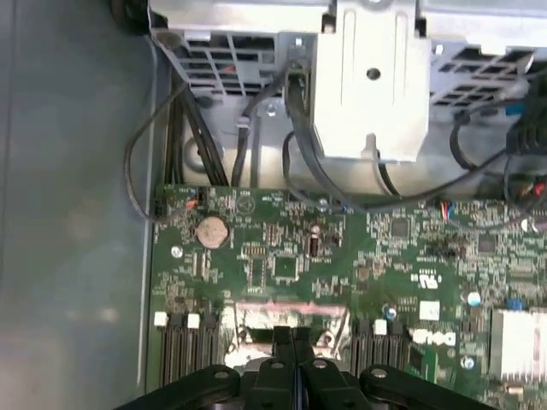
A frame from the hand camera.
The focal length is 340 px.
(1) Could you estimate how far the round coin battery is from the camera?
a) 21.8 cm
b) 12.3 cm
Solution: a)
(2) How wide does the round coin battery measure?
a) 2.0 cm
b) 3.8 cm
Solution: a)
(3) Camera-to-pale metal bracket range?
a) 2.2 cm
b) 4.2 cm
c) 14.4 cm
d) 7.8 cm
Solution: c)
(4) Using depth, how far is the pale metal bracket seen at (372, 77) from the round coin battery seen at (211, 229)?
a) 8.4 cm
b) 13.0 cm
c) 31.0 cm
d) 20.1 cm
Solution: b)
